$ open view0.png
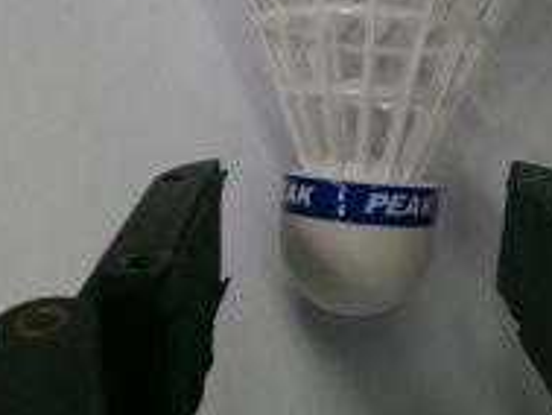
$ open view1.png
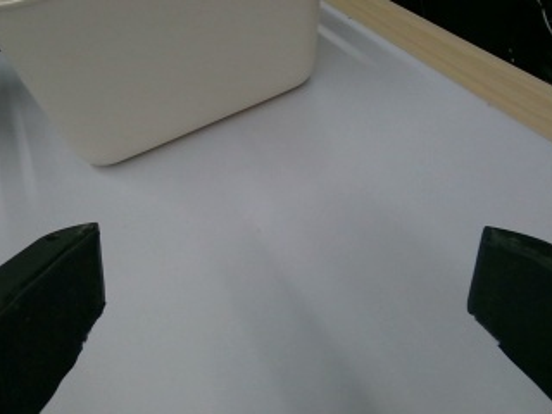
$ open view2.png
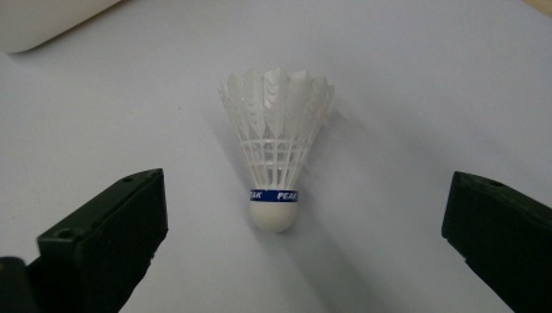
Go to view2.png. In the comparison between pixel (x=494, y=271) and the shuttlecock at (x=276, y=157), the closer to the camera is pixel (x=494, y=271).
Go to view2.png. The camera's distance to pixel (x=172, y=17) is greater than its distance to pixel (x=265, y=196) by 9.0 cm.
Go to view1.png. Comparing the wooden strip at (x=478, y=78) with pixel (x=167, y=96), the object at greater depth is the wooden strip at (x=478, y=78).
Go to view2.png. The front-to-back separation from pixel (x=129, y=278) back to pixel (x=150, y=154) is 12.0 cm.
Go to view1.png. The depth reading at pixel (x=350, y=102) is 36.2 cm.
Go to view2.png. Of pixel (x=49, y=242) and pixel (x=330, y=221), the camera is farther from pixel (x=330, y=221).
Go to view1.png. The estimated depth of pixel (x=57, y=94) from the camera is 24.9 cm.
